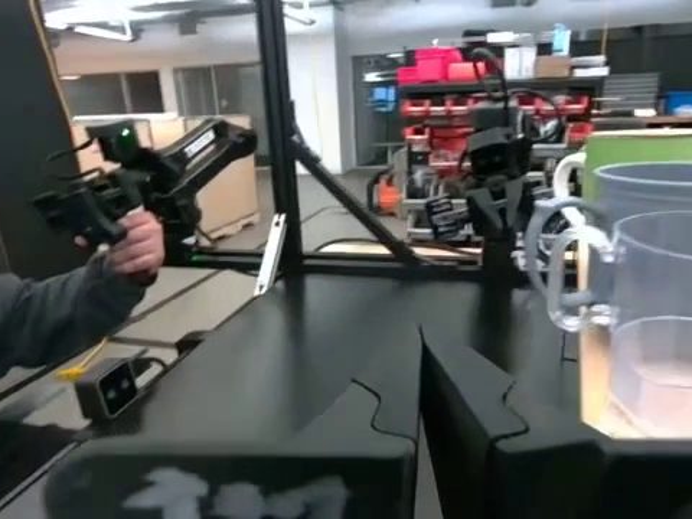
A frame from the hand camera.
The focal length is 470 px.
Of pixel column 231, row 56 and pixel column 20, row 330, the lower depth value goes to pixel column 20, row 330.
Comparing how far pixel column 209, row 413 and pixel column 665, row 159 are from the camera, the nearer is pixel column 665, row 159.
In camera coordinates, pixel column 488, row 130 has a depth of 0.555 m.
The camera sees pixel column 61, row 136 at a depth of 2.492 m.
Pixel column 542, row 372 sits 0.473 m from the camera.
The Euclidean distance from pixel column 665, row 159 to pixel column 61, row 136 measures 2.824 m.
